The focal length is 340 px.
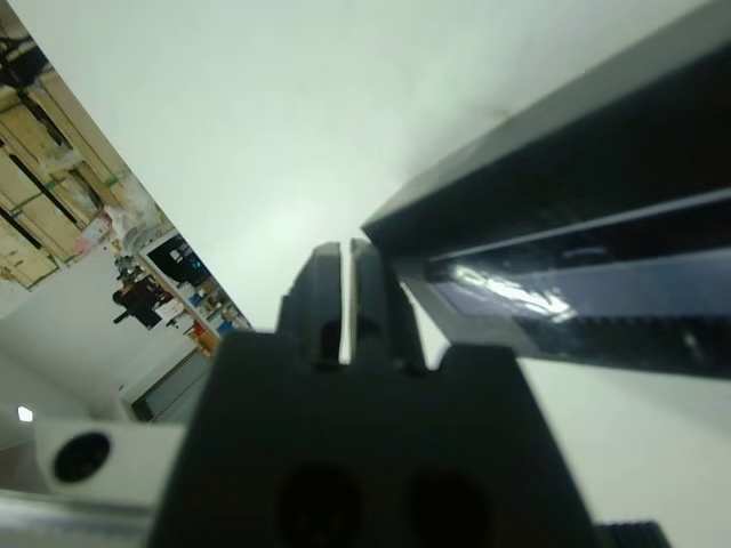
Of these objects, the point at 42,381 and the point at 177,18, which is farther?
the point at 42,381

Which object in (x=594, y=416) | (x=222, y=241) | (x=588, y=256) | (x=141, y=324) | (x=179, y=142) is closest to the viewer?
(x=588, y=256)

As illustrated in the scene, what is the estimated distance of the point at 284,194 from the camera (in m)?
0.181

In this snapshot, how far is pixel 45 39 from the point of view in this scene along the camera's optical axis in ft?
0.966

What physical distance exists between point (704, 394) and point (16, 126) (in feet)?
9.562

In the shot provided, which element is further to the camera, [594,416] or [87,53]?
[87,53]

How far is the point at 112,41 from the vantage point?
0.199 meters

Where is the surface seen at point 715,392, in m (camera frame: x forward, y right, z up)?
(0.085, 0.098, -0.031)

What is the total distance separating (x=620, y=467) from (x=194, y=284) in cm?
401.1

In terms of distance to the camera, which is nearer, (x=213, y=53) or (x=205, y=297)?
(x=213, y=53)

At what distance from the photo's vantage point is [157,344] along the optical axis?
157.03 inches

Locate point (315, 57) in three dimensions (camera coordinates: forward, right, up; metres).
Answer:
(0.103, -0.009, 0.067)

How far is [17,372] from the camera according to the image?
3162 millimetres

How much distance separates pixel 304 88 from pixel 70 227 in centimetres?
292.4

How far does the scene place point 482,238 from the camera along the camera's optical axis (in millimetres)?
72

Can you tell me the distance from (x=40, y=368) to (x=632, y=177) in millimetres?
4584

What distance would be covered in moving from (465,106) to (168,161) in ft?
0.923

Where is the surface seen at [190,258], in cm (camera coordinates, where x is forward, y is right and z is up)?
(358.4, -165.2, 18.0)

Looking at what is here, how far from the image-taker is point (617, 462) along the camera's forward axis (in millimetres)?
137

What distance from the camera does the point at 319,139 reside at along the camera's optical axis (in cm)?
12.9

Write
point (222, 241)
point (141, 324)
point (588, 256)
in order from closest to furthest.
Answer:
1. point (588, 256)
2. point (222, 241)
3. point (141, 324)

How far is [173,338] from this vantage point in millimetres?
4062

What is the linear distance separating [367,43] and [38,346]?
4380mm
